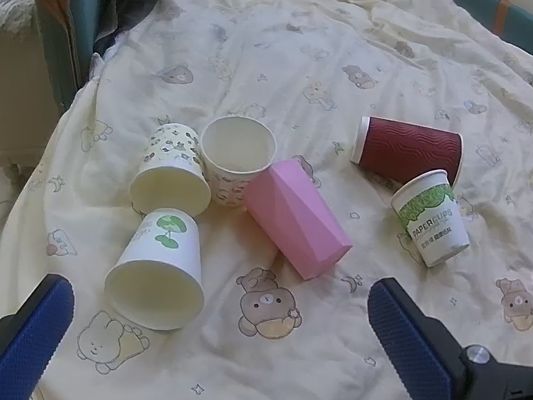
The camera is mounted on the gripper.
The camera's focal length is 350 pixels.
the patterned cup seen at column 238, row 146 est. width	6.3 centimetres
